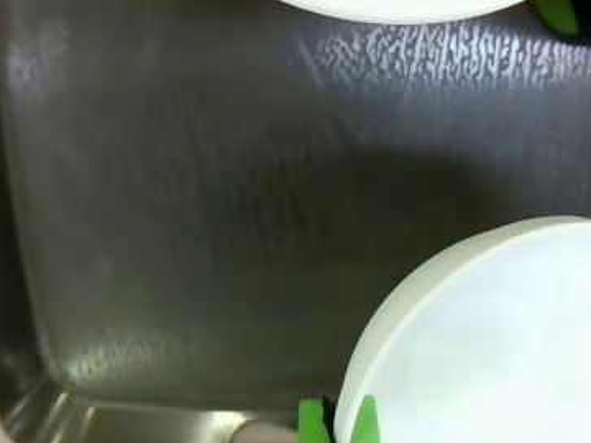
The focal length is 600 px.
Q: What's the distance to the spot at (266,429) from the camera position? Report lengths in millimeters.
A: about 245 mm
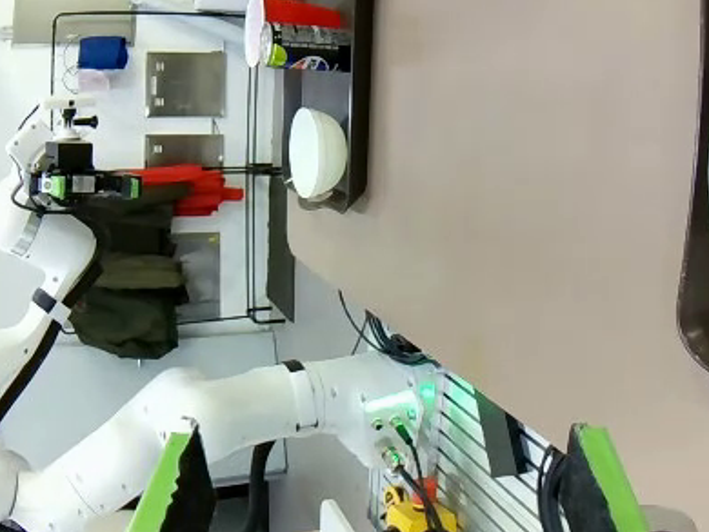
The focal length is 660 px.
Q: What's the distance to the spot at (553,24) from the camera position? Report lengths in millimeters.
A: about 440 mm
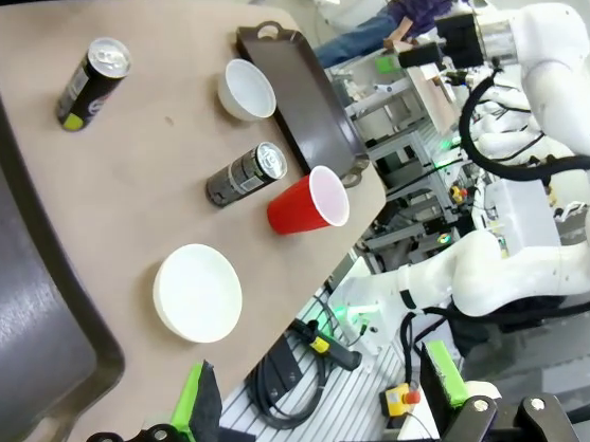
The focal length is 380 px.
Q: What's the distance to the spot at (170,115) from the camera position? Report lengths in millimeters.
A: about 522 mm
